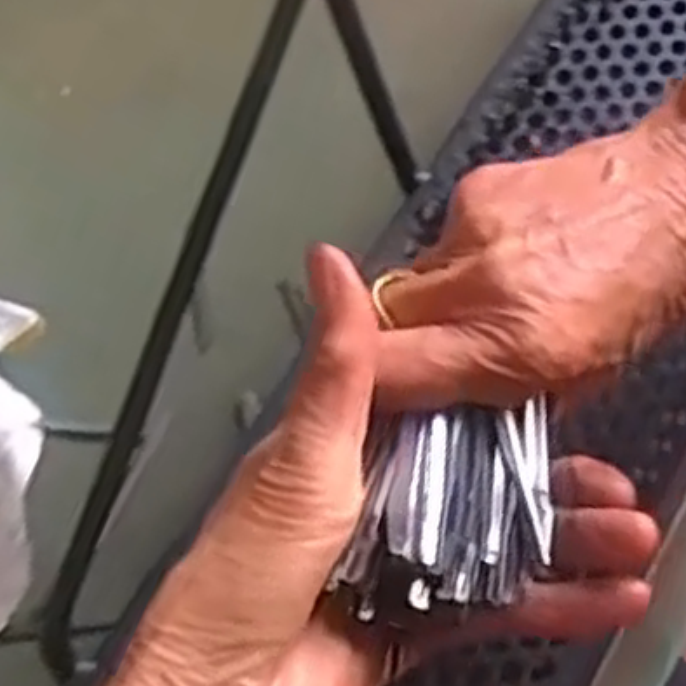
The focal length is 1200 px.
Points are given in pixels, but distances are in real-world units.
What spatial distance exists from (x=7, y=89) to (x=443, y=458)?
0.391 meters

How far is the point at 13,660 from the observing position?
519 millimetres

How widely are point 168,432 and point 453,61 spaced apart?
22.1 centimetres

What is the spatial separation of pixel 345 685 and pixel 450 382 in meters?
0.081

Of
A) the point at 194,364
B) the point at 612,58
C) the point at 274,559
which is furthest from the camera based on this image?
the point at 194,364

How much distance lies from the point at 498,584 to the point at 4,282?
337 millimetres

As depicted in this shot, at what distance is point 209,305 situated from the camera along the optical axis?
55.3 cm

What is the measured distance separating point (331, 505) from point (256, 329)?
0.794ft

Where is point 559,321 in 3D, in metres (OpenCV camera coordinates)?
(0.058, -0.006, 0.322)

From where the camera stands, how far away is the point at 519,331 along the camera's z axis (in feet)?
1.056

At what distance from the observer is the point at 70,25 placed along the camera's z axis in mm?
638

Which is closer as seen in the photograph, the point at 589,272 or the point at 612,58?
the point at 589,272

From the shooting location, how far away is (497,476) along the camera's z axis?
0.338 m

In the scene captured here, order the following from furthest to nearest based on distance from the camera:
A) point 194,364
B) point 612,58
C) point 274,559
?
point 194,364, point 612,58, point 274,559

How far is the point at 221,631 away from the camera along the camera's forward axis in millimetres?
308

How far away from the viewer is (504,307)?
12.78 inches

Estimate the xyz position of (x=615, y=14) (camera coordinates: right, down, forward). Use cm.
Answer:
(11.4, -13.7, 48.1)

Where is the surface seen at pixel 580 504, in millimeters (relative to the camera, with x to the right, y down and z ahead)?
(67, 45, 340)

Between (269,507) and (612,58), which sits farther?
(612,58)

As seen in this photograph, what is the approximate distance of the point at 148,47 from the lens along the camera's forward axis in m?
0.629

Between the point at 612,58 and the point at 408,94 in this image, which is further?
the point at 408,94

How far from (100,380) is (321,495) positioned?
0.253m

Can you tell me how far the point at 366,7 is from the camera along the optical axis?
57.1 centimetres
